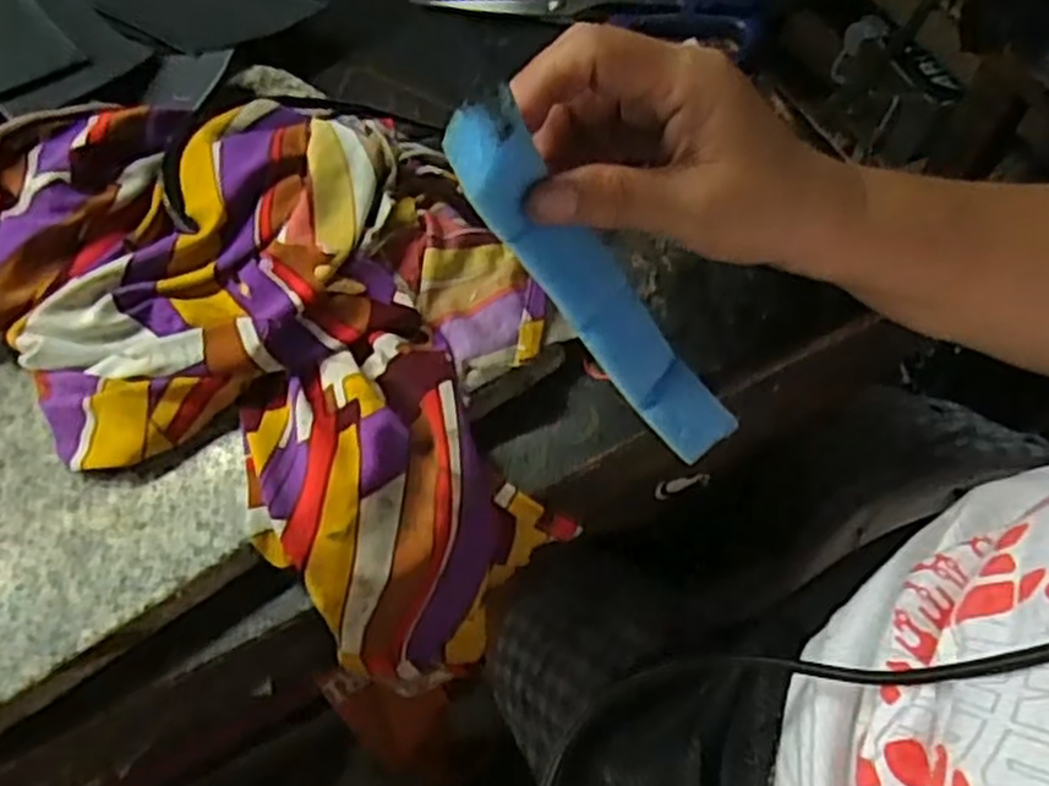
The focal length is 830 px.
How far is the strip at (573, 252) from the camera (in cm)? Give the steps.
Endpoints: (461, 106), (703, 458)
Physical span ≈ 14.4 cm
Apparent span = √((703 − 461)² + (458 − 106)²) = 427 px
Distance from the camera = focal length × physical span / apparent span = 830 × 14.4 / 427 = 28.0 cm
